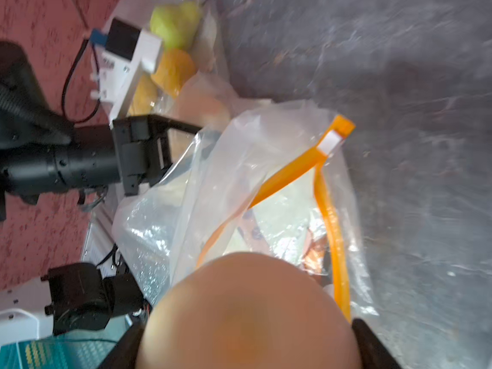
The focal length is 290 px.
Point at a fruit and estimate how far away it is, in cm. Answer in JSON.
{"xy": [175, 19], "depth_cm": 45.0}
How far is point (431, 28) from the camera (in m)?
0.252
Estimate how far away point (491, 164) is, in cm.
21.5
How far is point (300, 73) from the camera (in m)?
0.341
